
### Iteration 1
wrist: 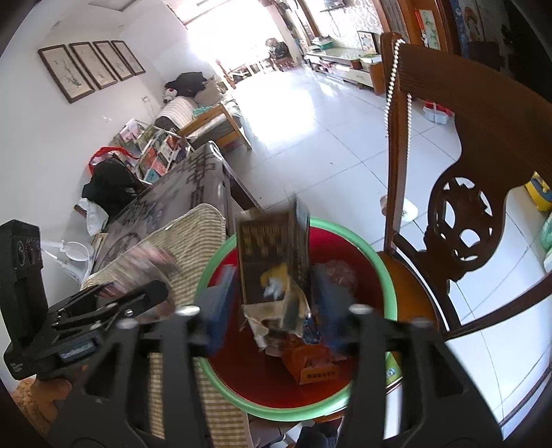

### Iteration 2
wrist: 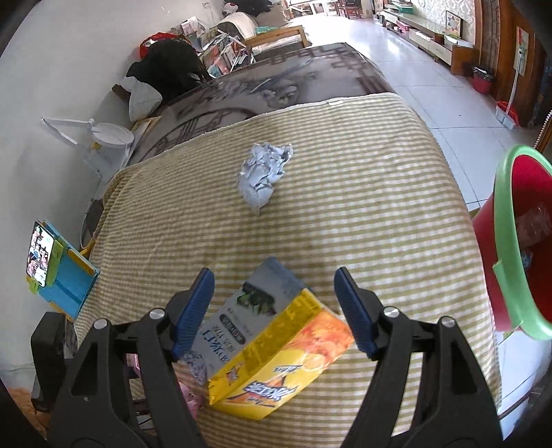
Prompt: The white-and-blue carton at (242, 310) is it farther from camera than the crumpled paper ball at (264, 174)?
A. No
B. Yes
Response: A

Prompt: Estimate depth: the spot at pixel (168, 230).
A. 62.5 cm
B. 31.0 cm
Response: B

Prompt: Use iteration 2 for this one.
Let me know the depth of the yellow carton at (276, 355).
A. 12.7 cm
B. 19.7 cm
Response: A

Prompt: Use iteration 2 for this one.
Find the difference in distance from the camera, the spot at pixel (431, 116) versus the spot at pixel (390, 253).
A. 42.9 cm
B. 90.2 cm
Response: B

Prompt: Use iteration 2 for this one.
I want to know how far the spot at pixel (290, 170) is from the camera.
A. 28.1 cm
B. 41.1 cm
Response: A

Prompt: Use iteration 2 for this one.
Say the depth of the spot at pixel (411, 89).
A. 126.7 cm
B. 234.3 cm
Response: A

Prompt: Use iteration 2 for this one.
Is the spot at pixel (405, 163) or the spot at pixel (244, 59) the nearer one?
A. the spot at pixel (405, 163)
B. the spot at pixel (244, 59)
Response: A

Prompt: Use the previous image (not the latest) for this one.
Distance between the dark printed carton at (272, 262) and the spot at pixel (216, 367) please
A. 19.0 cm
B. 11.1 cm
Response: A

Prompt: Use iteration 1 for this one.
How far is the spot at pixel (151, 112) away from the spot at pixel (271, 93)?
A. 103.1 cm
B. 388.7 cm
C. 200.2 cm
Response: C

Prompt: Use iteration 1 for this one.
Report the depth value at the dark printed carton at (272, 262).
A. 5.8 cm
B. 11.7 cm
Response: B

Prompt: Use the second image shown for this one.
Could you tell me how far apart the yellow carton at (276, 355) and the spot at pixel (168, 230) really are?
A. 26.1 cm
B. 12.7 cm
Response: A

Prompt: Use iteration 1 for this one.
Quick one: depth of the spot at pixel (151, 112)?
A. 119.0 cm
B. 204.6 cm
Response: B

